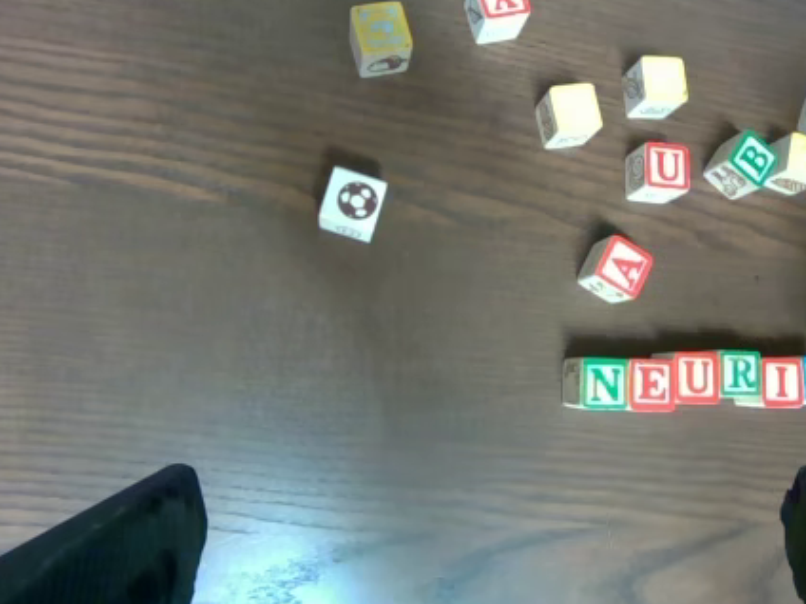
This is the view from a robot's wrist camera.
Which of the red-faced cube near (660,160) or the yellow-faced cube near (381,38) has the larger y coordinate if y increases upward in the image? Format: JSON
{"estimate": "the yellow-faced cube"}
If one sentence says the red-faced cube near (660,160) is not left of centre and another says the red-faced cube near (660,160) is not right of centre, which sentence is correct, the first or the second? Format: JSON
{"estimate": "the first"}
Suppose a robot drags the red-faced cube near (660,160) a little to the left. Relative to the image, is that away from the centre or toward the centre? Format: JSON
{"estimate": "toward the centre"}
